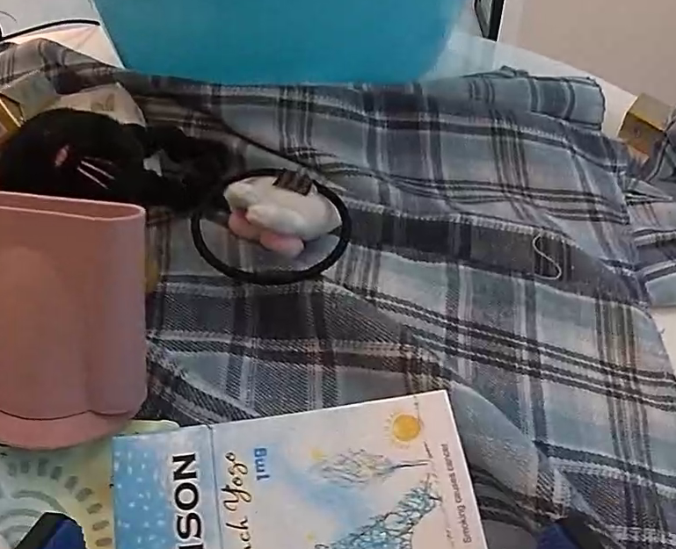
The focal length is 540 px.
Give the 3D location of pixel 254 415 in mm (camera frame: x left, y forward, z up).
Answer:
(24, 151, -40)

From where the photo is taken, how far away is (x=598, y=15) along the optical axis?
1.229m

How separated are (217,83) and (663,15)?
1.477 metres

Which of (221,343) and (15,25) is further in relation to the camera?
(15,25)

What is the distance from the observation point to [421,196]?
0.782 ft

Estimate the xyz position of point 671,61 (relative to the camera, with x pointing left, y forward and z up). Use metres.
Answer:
(-0.948, 1.255, 0.652)

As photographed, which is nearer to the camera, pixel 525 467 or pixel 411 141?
pixel 525 467

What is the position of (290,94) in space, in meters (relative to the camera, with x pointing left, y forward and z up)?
(0.021, 0.244, 0.085)

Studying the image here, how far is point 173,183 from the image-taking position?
0.677 ft

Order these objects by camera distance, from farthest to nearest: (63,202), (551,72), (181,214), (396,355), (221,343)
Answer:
1. (551,72)
2. (181,214)
3. (221,343)
4. (396,355)
5. (63,202)

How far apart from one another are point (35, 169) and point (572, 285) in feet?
0.661

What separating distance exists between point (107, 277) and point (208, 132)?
0.141 meters

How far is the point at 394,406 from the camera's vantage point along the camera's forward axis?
5.15 inches

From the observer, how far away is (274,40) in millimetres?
246

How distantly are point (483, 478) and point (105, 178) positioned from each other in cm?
14.8

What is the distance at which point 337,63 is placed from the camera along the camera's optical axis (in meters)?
0.265

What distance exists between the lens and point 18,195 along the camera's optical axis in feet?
0.436

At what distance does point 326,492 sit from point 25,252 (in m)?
0.097

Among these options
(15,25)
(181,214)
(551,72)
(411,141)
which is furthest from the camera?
(15,25)

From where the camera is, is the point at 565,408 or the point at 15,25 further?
the point at 15,25

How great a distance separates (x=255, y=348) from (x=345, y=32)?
164 mm

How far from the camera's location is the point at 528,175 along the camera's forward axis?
9.82 inches

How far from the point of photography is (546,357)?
0.599 ft
